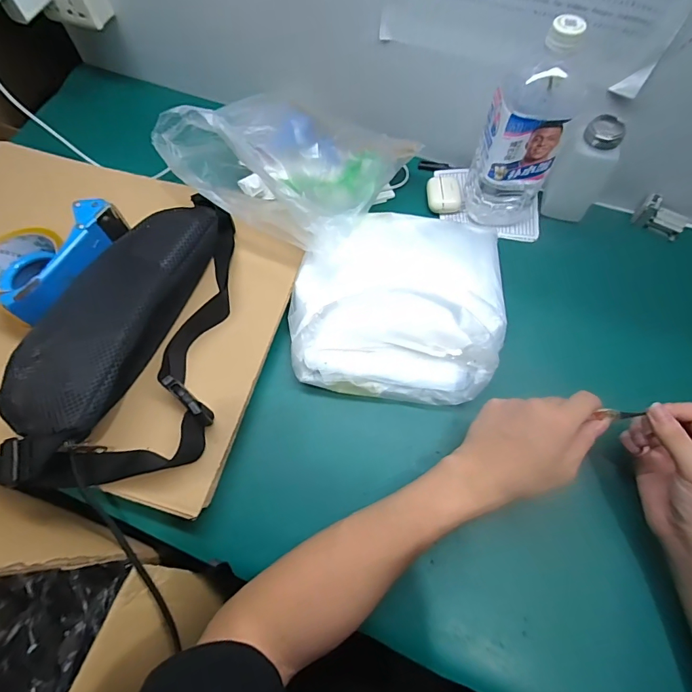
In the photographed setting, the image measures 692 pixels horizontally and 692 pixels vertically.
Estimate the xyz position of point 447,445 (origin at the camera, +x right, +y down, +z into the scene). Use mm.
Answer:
(107, 104, 436)

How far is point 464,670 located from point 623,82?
1.977 feet

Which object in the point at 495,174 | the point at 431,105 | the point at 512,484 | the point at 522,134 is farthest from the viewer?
the point at 431,105

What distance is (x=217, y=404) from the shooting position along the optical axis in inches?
16.77

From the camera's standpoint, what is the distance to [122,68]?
2.182ft

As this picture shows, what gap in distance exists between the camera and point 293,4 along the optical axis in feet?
1.676

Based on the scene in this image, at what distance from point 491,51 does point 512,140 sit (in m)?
0.127

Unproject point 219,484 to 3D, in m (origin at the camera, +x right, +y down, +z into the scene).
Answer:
(-0.126, 0.138, 0.414)

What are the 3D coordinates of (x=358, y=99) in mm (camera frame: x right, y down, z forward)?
(16, -328, 553)

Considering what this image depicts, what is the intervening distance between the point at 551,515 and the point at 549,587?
63 millimetres

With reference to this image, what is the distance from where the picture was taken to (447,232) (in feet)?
1.725

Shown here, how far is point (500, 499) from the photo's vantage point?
336 mm

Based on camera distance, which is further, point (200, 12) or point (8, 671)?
point (200, 12)

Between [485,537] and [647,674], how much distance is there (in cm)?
16.4

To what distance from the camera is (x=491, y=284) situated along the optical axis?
0.468 meters

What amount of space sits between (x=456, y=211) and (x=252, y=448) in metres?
0.396

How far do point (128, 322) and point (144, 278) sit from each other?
5.4 centimetres

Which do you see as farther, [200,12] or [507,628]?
[200,12]

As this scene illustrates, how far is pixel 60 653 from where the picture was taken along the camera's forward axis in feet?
1.581

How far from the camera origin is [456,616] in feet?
1.223

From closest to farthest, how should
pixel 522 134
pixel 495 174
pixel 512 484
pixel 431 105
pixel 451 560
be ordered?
1. pixel 512 484
2. pixel 451 560
3. pixel 522 134
4. pixel 495 174
5. pixel 431 105

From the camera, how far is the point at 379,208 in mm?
576

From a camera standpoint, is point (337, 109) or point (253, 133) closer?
point (253, 133)
